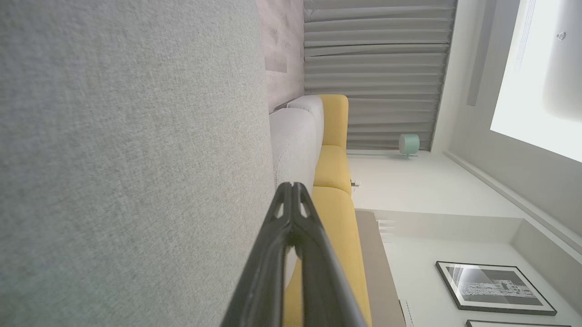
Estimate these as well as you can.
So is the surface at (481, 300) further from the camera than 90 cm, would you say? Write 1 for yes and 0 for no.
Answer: 1
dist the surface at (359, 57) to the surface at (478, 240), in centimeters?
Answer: I get 272 cm.
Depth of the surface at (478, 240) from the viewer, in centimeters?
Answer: 192 cm, roughly.
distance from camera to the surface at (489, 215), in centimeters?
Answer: About 184 cm from the camera.
